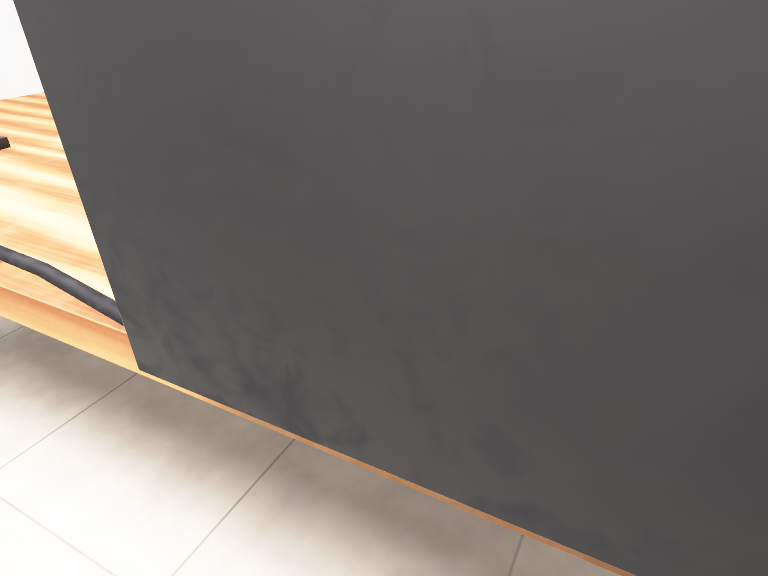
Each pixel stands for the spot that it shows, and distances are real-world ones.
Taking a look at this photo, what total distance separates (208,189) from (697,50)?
217 mm

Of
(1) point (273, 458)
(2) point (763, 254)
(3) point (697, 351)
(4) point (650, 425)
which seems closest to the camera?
(2) point (763, 254)

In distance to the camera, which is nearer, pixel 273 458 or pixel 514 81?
pixel 514 81

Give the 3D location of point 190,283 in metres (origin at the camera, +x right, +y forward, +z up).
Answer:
(-0.117, 0.312, 0.003)

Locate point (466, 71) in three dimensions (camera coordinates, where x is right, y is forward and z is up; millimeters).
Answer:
(28, 178, 74)

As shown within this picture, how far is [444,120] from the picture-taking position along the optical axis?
19.0 centimetres

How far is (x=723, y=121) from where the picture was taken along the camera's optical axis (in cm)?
15.0

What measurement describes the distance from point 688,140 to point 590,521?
18.0cm

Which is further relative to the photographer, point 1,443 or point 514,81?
point 1,443

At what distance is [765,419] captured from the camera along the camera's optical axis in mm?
184

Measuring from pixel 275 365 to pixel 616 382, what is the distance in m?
0.188

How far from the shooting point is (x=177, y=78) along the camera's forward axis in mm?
242

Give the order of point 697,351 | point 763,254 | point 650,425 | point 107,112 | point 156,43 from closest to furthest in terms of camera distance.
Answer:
point 763,254
point 697,351
point 650,425
point 156,43
point 107,112

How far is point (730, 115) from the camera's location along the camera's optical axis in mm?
148

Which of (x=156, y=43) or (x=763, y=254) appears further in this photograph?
(x=156, y=43)

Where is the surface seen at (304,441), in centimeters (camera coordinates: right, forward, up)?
(-6.4, 41.7, -12.4)

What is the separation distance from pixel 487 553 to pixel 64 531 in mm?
914

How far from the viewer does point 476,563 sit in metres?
1.041

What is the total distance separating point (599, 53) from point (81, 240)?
67.8 centimetres

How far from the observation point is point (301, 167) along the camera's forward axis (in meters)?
0.231

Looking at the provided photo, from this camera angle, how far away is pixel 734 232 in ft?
0.530

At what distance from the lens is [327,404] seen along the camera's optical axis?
0.992 ft

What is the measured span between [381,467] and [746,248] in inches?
8.60
